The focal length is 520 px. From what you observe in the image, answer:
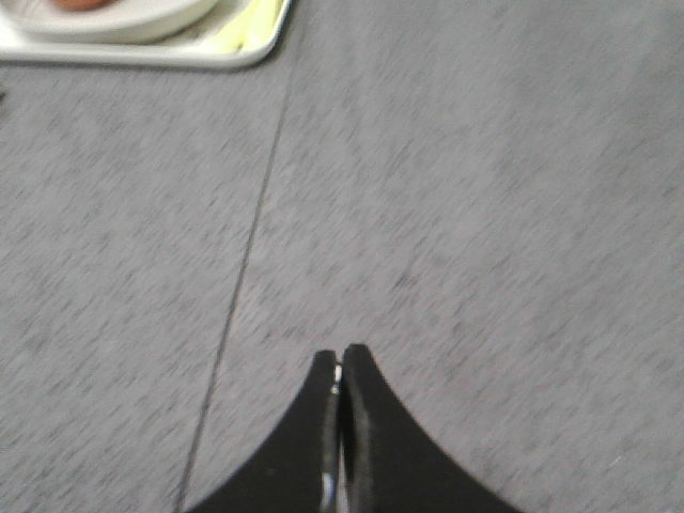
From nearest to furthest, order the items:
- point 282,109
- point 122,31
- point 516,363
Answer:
point 516,363, point 282,109, point 122,31

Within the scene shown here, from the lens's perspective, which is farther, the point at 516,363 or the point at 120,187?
the point at 120,187

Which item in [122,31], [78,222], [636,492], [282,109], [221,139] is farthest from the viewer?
[122,31]

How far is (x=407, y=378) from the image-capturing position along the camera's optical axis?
0.232 meters

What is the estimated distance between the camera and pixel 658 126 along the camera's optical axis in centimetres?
35.6

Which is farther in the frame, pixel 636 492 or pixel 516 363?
pixel 516 363

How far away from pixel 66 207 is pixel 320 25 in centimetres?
27.1

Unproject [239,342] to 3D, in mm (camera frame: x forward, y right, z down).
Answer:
(246, -46, 46)

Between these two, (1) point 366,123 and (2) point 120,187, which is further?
(1) point 366,123

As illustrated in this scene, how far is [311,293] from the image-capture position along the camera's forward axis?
265 millimetres

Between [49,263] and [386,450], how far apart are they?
261 millimetres

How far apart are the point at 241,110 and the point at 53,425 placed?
0.236m

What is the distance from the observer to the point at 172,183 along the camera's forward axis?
0.322 meters

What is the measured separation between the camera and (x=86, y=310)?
260 millimetres

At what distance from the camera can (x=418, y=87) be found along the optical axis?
1.296 ft

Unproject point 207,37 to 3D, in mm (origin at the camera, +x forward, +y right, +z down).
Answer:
(444, -110, -173)

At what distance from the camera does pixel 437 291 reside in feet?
0.869

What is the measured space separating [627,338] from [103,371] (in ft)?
0.784

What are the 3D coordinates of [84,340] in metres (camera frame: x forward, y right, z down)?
(0.248, -0.118, 0.045)

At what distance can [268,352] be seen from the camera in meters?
0.242

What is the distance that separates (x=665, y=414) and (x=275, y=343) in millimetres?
168

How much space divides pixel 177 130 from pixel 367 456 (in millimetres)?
325

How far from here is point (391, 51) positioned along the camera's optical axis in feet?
1.412
